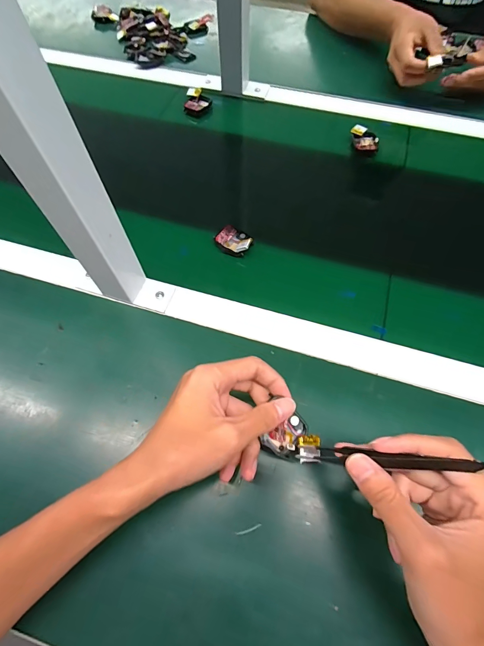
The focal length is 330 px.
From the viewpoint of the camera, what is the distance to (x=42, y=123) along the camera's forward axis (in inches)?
8.42

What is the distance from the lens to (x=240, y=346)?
372mm

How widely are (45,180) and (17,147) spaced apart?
0.026m

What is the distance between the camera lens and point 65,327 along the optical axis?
15.10 inches

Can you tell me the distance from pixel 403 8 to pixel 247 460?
2.407 feet

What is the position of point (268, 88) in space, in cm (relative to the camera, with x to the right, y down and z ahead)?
(4.7, -41.3, 58.4)

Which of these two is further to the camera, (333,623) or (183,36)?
(183,36)

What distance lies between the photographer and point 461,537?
19.9 cm

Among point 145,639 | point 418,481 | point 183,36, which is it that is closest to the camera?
point 418,481

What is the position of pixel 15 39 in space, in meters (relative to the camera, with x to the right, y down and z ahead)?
(-0.124, -0.155, 0.182)

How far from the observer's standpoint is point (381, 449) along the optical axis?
8.95 inches

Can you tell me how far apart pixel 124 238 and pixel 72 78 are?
319 mm

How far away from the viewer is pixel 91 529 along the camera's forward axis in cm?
22.7

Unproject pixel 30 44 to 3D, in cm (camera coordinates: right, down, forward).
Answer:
(-12.2, -16.0, 19.0)

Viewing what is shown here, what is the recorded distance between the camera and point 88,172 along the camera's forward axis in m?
0.265

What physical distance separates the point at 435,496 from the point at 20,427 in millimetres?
375

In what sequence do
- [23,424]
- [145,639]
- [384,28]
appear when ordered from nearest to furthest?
[145,639]
[23,424]
[384,28]

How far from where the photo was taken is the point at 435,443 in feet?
0.731

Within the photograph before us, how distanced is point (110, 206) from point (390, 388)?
1.083ft

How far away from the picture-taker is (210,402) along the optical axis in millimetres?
254

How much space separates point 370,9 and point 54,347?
2.495 feet

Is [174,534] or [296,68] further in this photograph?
[296,68]
